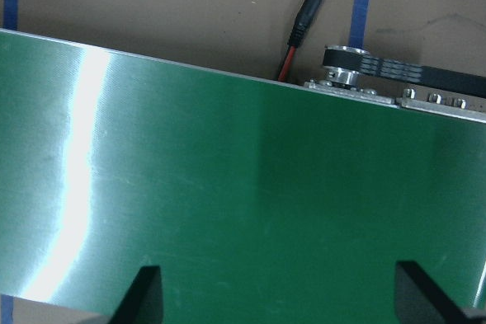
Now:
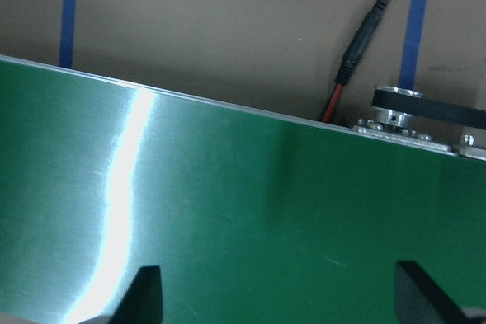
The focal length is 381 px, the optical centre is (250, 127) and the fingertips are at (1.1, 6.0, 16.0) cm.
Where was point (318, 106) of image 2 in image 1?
[272, 69]
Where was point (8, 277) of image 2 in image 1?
out of view
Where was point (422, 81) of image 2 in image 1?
[370, 42]
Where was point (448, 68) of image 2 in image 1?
[394, 30]
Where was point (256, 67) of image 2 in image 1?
[211, 30]
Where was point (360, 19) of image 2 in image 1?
out of view
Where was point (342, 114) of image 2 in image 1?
[296, 75]
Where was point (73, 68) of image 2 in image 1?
[18, 30]
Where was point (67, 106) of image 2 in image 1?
[8, 69]
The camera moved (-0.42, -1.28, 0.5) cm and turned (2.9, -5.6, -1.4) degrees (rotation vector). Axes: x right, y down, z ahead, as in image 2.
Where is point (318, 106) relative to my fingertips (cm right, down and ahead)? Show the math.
Match in image 1: (272, 69)
Lens distortion: small
With the camera's turn undone = (272, 69) rotated by (-2.9, 5.6, 1.4) degrees = (311, 89)
Shift in y = 89 - 106 = -17 px
Pixels from centre = 89 - 127 = -38 px
Depth = (focal length × move down - pixels from centre × move ahead) / shift = (381 × (-1.28) - (-38) × 0.5) / (-17) = (-487.68 - (-19)) / (-17) = -468.68 / (-17) = 27.6 cm
Right of the camera = (x - centre x) × depth / focal length = (318 - 250) × 27.6 / 381 = 4.9 cm
Down from the camera = (y - centre y) × depth / focal length = (106 - 127) × 27.6 / 381 = -1.5 cm
From the fingertips = (right, down, depth) - fingertips = (4.9, -1.5, 27.6) - (1.1, 6.0, 16.0) = (3.8, -7.5, 11.6) cm
Between the fingers? no
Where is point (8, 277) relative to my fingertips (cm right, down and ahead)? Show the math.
Match in image 1: out of view, so can't triangulate
Estimated depth ≈ 22.3 cm
Right of the camera = (x - centre x) × depth / focal length = (8 - 250) × 22.3 / 381 = -14.2 cm
Down from the camera = (y - centre y) × depth / focal length = (277 - 127) × 22.3 / 381 = 8.8 cm
From the fingertips = (right, down, depth) - fingertips = (-14.2, 8.8, 22.3) - (1.1, 6.0, 16.0) = (-15.3, 2.8, 6.3) cm
Between the fingers? no
